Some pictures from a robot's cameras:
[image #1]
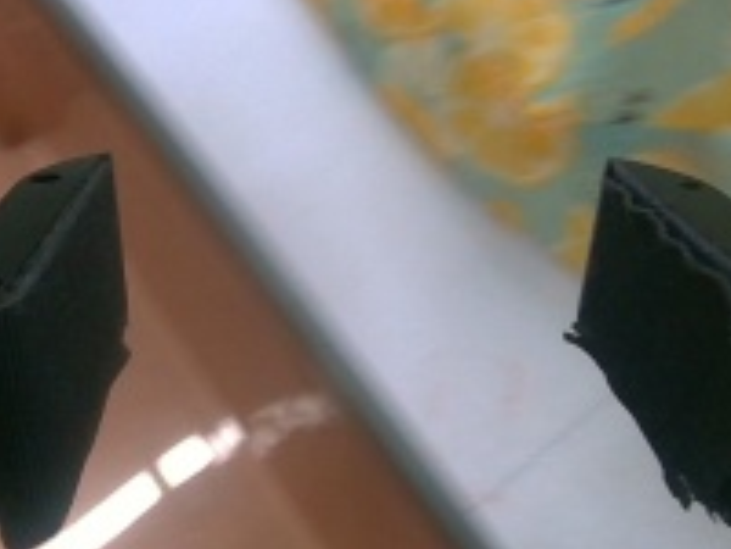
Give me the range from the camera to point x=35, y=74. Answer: Estimated at 220mm.
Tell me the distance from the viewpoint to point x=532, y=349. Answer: Roughly 245mm.
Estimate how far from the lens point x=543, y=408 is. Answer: Somewhere near 236mm.
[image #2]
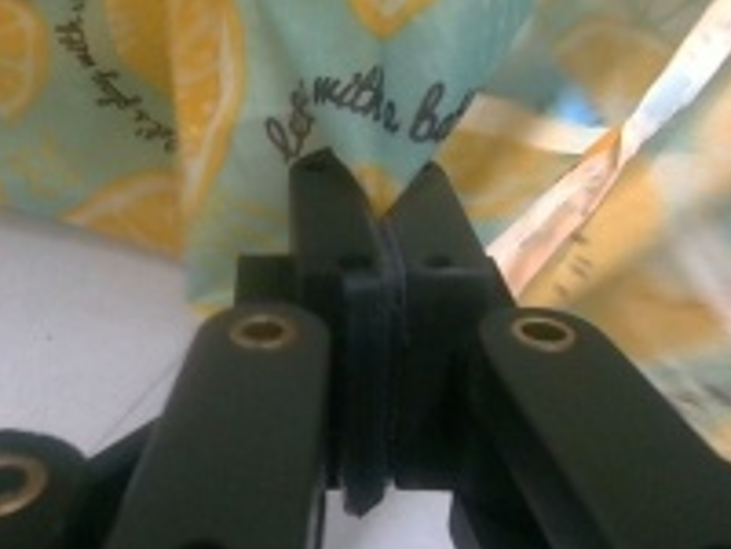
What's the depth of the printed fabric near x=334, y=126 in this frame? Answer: Somewhere near 109mm.
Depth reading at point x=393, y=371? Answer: The depth is 94mm.
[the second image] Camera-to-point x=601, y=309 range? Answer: It's 195mm away.
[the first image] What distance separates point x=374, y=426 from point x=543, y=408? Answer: I'd say 100mm.
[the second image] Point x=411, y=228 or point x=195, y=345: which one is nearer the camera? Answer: Closer: point x=195, y=345
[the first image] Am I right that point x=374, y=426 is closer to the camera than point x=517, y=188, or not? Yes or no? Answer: Yes
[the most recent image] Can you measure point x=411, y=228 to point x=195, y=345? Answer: That's roughly 36mm.
